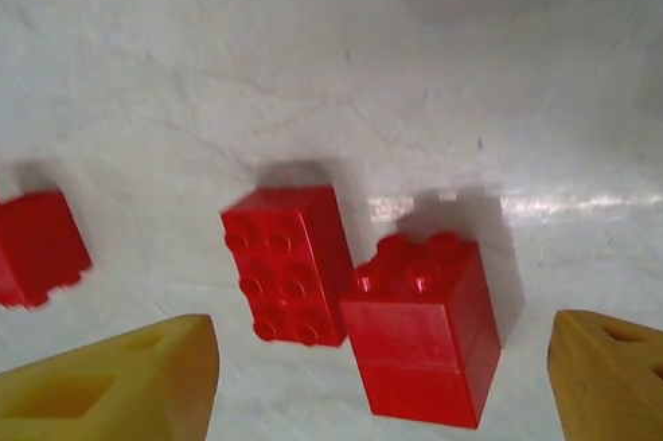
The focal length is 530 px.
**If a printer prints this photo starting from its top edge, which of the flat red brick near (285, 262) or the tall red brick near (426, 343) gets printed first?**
The flat red brick

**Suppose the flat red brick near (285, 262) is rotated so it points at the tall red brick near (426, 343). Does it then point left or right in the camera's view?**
Right

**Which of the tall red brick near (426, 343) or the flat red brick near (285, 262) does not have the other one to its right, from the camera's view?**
The tall red brick

